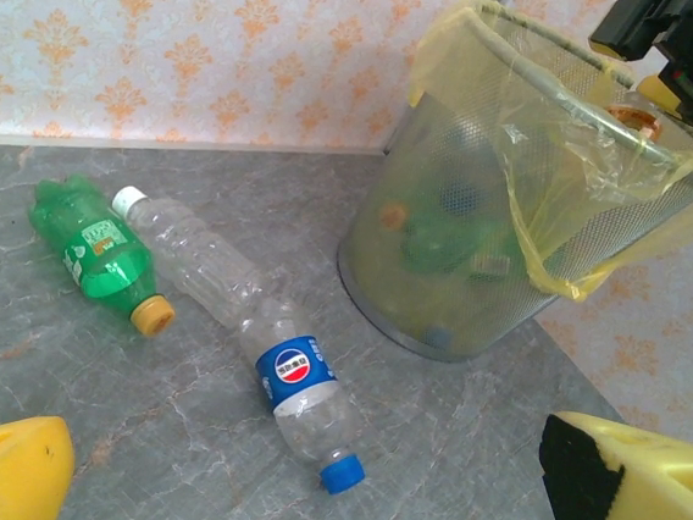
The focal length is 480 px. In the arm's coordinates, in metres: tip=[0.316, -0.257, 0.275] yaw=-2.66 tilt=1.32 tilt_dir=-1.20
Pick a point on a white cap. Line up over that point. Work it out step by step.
White cap: pixel (127, 200)
Spot straight below the gripper: below the image
Error right in the image ≈ -0.085 m
Error up in the image ≈ 0.319 m
Image right, in the arm's axes = (cos(yaw), sin(yaw)) = (cos(-2.66), sin(-2.66)) = (-0.886, -0.463)
Image up, in the arm's axes = (-sin(yaw), cos(yaw)) = (0.463, -0.886)
Move = error right · image right + error up · image up = -0.085 · (-0.886, -0.463) + 0.319 · (0.463, -0.886) = (0.223, -0.243) m
New position = tip + move = (0.316, -0.257) + (0.223, -0.243) = (0.539, -0.500) m
Distance to move = √(0.223² + (-0.243)²) = 0.330 m
Already lined up (within 0.02 m)? 0.330 ≥ 0.02, so no
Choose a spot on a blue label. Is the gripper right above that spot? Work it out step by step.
Blue label: pixel (300, 385)
Spot straight below the gripper: below the image
Error right in the image ≈ 0.086 m
Error up in the image ≈ 0.163 m
Image right, in the arm's axes = (cos(yaw), sin(yaw)) = (cos(-2.66), sin(-2.66)) = (-0.886, -0.463)
Image up, in the arm's axes = (-sin(yaw), cos(yaw)) = (0.463, -0.886)
Move = error right · image right + error up · image up = 0.086 · (-0.886, -0.463) + 0.163 · (0.463, -0.886) = (-0.001, -0.184) m
New position = tip + move = (0.316, -0.257) + (-0.001, -0.184) = (0.315, -0.441) m
Distance to move = √((-0.001)² + (-0.184)²) = 0.184 m
Lined up (within 0.02 m)? 0.184 ≥ 0.02, so no
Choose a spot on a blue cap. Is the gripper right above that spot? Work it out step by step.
Blue cap: pixel (342, 471)
Spot straight below the gripper: below the image
Error right in the image ≈ 0.125 m
Error up in the image ≈ 0.110 m
Image right, in the arm's axes = (cos(yaw), sin(yaw)) = (cos(-2.66), sin(-2.66)) = (-0.886, -0.463)
Image up, in the arm's axes = (-sin(yaw), cos(yaw)) = (0.463, -0.886)
Move = error right · image right + error up · image up = 0.125 · (-0.886, -0.463) + 0.110 · (0.463, -0.886) = (-0.060, -0.155) m
New position = tip + move = (0.316, -0.257) + (-0.060, -0.155) = (0.256, -0.412) m
Distance to move = √((-0.060)² + (-0.155)²) = 0.166 m
Lined up (within 0.02 m)? 0.166 ≥ 0.02, so no
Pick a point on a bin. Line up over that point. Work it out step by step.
Bin: pixel (437, 263)
Spot straight below the gripper: below the image
Error right in the image ≈ 0.193 m
Error up in the image ≈ 0.283 m
Image right, in the arm's axes = (cos(yaw), sin(yaw)) = (cos(-2.66), sin(-2.66)) = (-0.886, -0.463)
Image up, in the arm's axes = (-sin(yaw), cos(yaw)) = (0.463, -0.886)
Move = error right · image right + error up · image up = 0.193 · (-0.886, -0.463) + 0.283 · (0.463, -0.886) = (-0.040, -0.340) m
New position = tip + move = (0.316, -0.257) + (-0.040, -0.340) = (0.276, -0.597) m
Distance to move = √((-0.040)² + (-0.340)²) = 0.342 m
Already lined up (within 0.02 m)? 0.342 ≥ 0.02, so no
